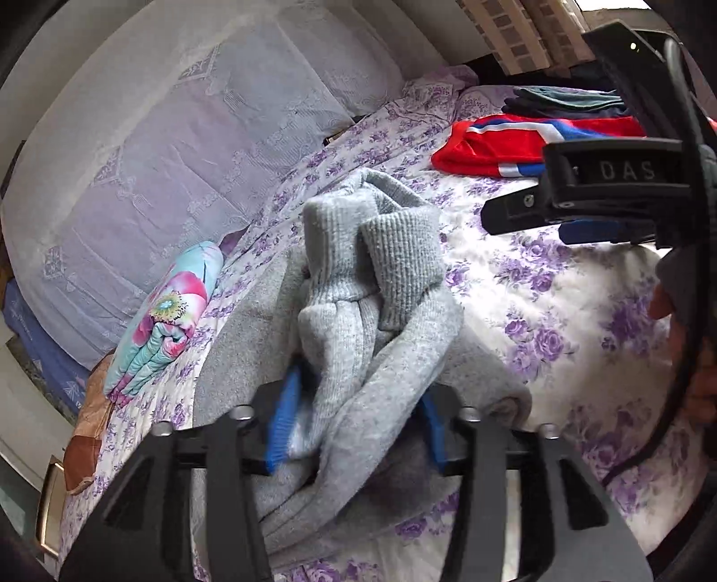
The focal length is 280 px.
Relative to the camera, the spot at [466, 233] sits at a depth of 10.3 inches.
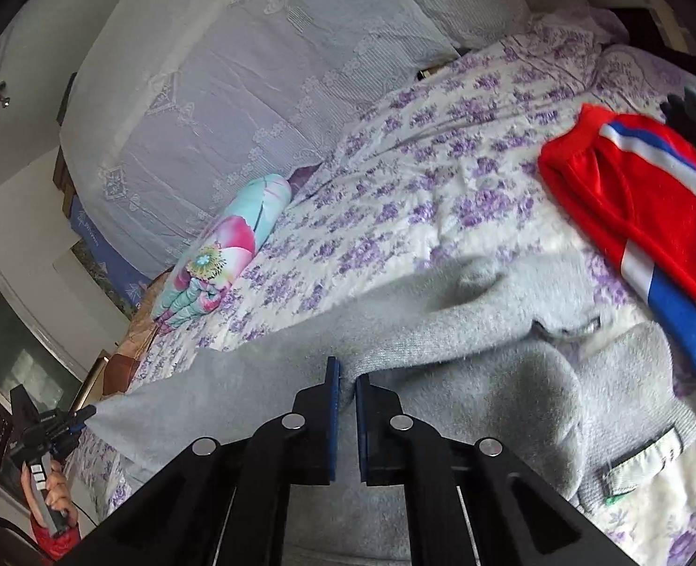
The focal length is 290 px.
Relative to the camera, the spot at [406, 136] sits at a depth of 19.7 inches.
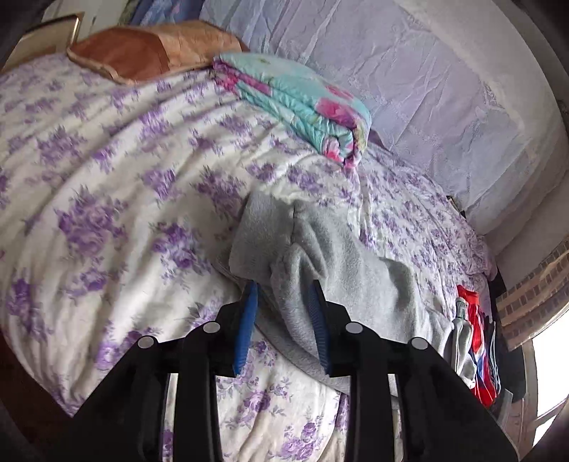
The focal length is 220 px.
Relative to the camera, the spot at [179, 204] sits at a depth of 7.8 inches.
